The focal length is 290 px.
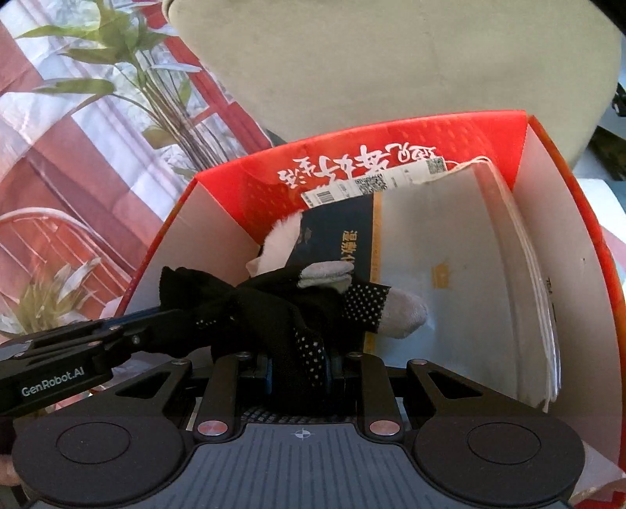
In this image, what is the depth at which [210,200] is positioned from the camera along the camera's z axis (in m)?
0.293

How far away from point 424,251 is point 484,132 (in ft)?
0.331

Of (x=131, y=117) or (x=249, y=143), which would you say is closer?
(x=131, y=117)

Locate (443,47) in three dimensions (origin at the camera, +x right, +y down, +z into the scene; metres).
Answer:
(0.107, -0.167, 0.146)

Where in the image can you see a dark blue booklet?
[337, 235]

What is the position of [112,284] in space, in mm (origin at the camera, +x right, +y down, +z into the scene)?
(-346, 21, 459)

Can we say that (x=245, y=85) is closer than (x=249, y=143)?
Yes

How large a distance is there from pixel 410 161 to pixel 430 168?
0.017 metres

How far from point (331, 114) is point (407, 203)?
131 millimetres

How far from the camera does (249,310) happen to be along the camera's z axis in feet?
0.407

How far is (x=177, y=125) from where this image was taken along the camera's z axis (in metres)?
0.535

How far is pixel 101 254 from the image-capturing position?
1.432 ft

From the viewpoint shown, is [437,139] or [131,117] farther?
[131,117]

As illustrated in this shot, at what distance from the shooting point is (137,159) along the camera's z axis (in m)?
0.474

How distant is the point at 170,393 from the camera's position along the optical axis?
0.219ft

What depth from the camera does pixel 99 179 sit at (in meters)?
0.414

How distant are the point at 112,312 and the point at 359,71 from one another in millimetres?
531

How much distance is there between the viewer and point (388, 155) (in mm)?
203
